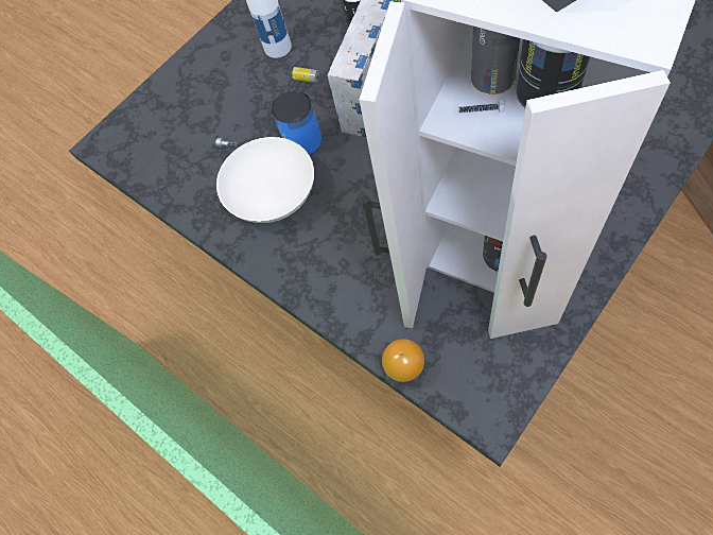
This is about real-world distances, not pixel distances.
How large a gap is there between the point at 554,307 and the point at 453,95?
373mm

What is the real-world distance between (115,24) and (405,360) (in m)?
2.125

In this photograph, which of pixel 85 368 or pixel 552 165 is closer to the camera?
pixel 552 165

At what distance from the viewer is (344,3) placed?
1215mm

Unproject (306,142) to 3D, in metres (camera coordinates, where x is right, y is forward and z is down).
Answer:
(-0.095, 1.180, -0.237)

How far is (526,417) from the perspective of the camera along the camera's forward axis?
3.115ft

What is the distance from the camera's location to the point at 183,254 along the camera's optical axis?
6.491 ft

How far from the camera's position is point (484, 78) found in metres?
0.715

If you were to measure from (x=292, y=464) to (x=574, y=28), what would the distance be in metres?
1.393

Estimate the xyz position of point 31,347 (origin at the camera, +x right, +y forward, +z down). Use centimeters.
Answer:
(-97.7, 191.1, 24.1)

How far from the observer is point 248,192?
1.193m

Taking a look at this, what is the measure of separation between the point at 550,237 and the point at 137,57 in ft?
6.921

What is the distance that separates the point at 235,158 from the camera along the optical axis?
3.884 ft

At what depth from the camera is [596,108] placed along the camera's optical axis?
0.502m

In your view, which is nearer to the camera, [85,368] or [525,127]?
[525,127]

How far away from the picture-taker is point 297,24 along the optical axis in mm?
1372

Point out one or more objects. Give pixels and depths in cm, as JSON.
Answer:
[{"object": "can", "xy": [297, 120], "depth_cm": 112.2}, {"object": "bowl", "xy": [265, 179], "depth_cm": 120.2}, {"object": "battery", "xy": [306, 74], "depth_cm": 127.6}, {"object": "bolt", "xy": [484, 107], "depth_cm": 72.4}]

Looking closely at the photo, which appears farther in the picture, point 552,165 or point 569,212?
point 569,212
